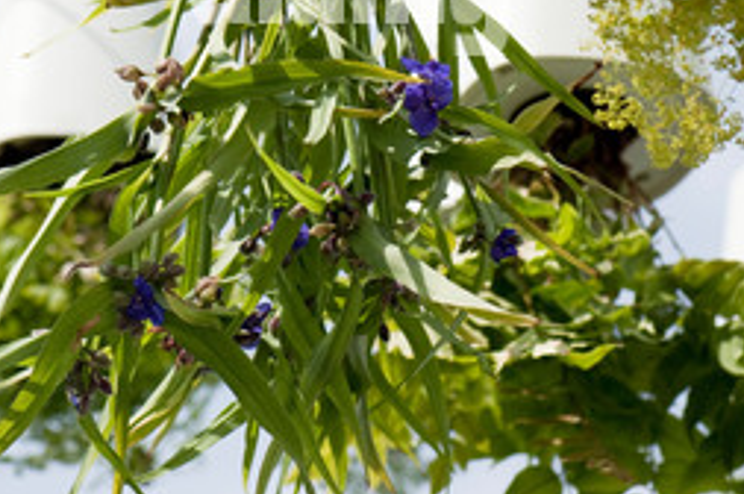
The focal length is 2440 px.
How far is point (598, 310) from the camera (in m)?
1.652
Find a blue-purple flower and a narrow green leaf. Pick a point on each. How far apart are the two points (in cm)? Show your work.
Blue-purple flower: pixel (427, 95), depth ≈ 117.5 cm
Narrow green leaf: pixel (42, 377), depth ≈ 112.8 cm
Difference in the image plane ≈ 22.1 cm
Depth difference = 117.5 − 112.8 = 4.7 cm
Distance = √(difference in the image plane² + depth difference²) = √(22.1² + 4.7²) = 22.6 cm
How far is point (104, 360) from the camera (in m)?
1.156
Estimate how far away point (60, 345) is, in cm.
113.1
